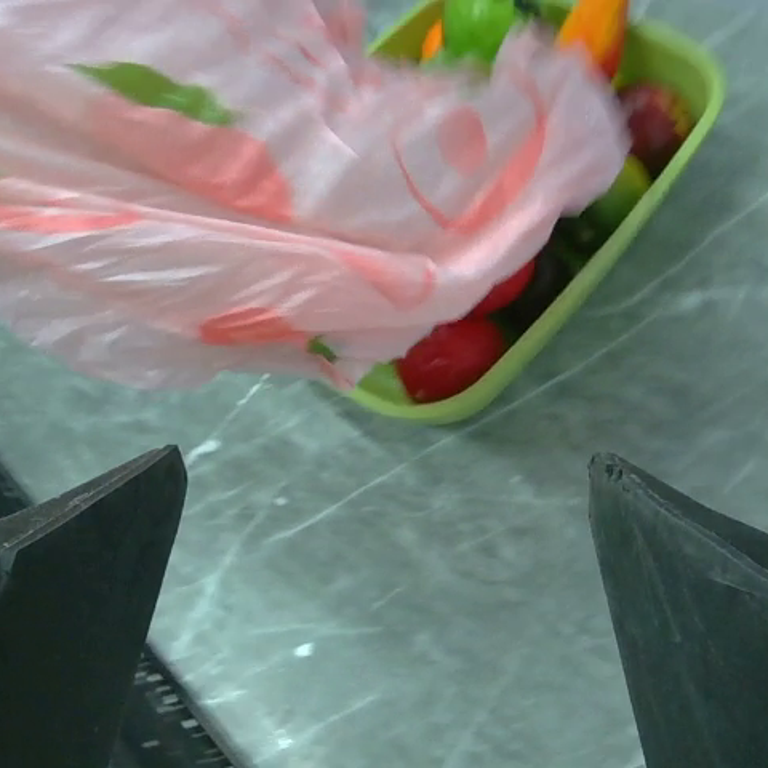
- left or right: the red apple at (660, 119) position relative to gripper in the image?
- Right
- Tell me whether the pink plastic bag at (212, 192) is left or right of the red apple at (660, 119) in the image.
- Left
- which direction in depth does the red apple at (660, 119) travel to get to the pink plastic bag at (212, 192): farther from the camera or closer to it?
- Closer
